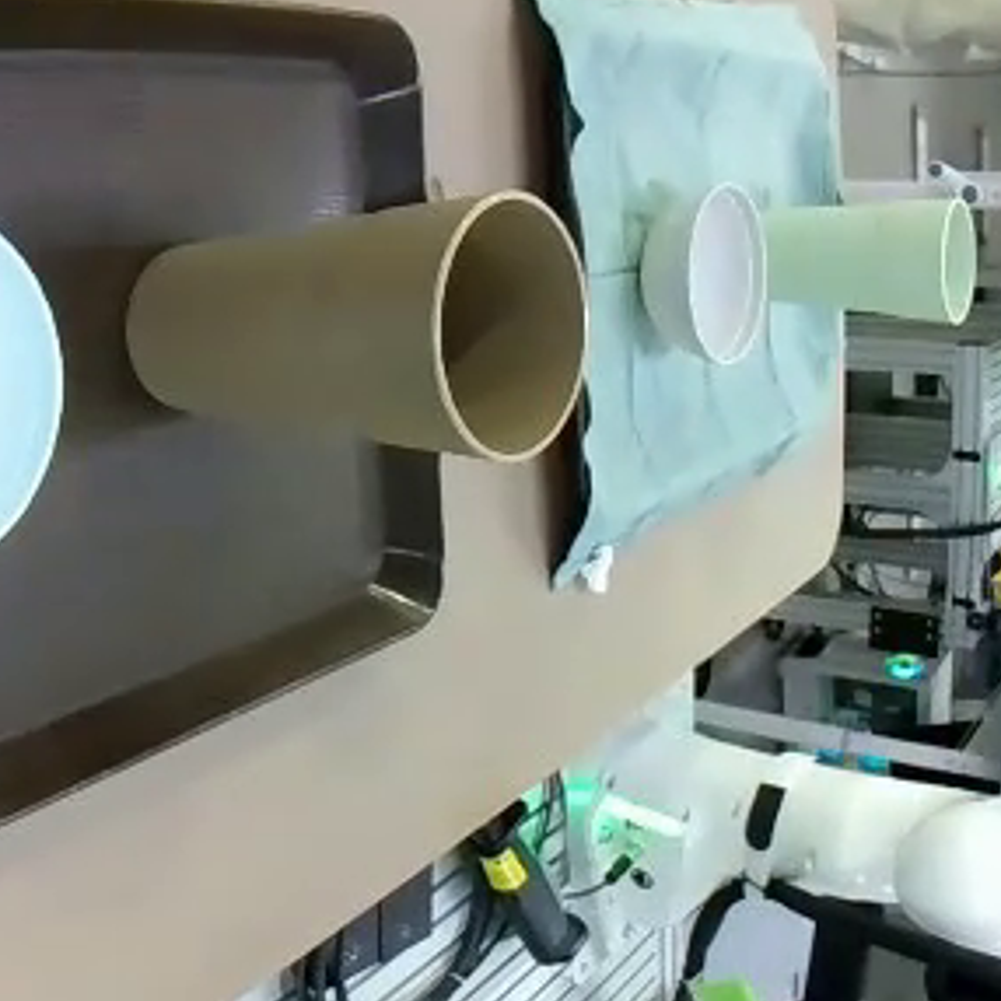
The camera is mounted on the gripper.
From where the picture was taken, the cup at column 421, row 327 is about 368 millimetres away.
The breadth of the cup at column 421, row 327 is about 70 millimetres.
